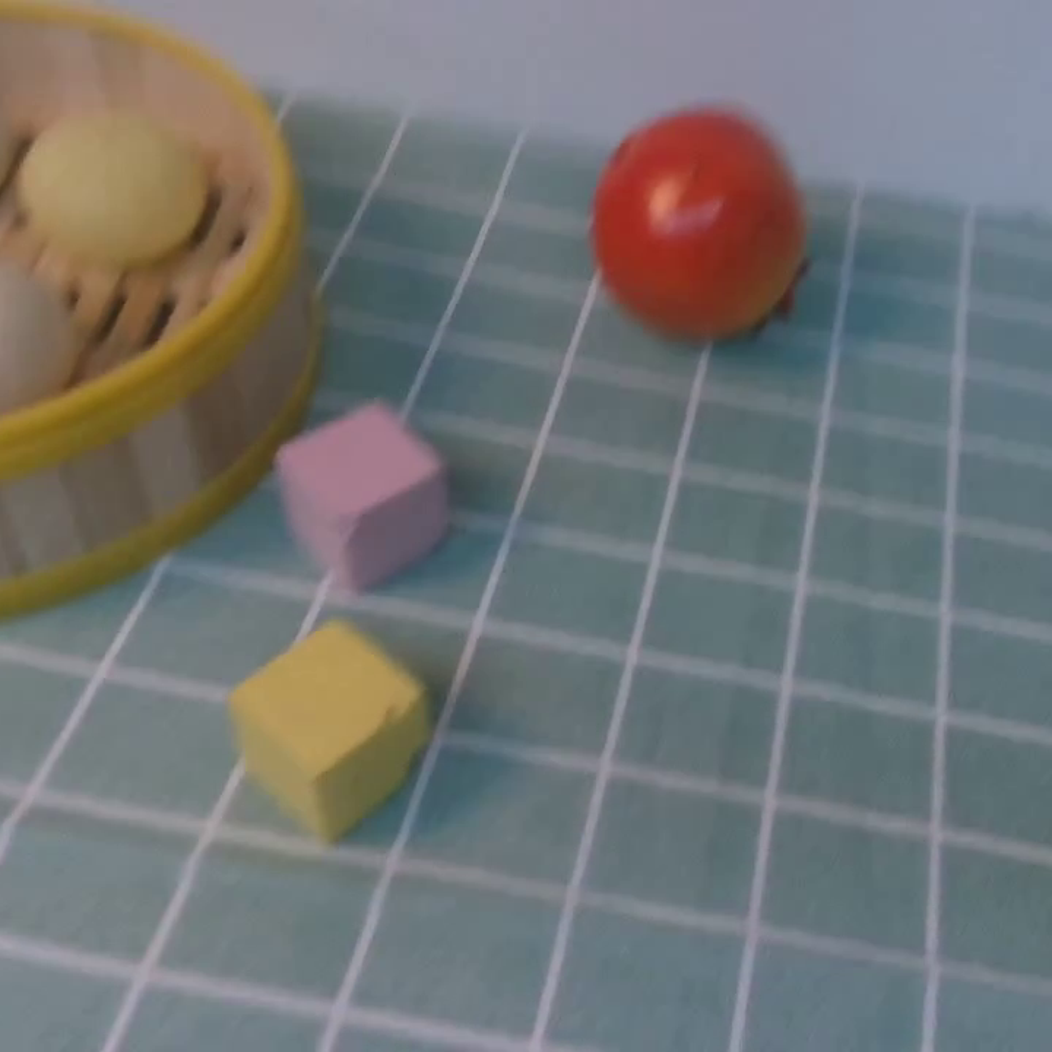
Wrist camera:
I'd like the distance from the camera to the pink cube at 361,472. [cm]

39.6 cm.

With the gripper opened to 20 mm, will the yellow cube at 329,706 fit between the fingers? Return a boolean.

False

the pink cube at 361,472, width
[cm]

5.3 cm.

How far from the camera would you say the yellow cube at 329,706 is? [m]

0.342 m.

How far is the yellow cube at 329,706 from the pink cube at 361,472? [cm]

8.4 cm.

